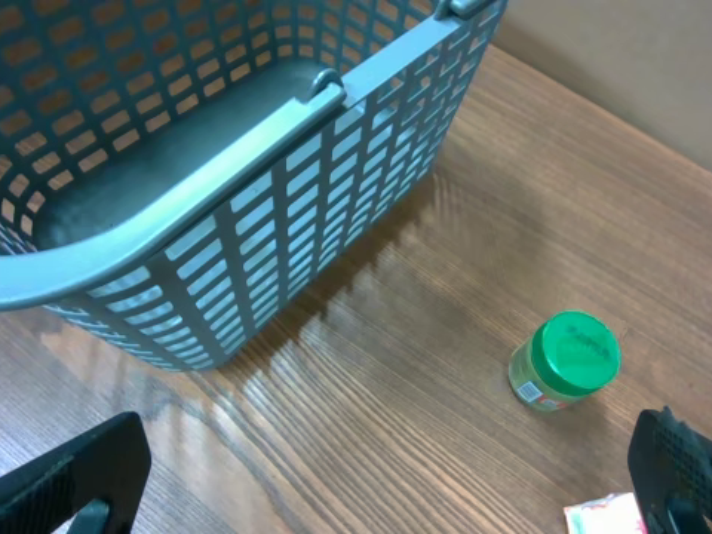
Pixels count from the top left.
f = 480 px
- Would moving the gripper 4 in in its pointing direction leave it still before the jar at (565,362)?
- Yep.
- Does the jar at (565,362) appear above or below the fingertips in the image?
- Above.
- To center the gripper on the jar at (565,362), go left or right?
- Right.
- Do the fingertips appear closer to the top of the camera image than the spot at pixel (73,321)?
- Nope.
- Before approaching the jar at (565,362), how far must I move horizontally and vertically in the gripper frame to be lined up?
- 5.4 in right, 6.3 in down.
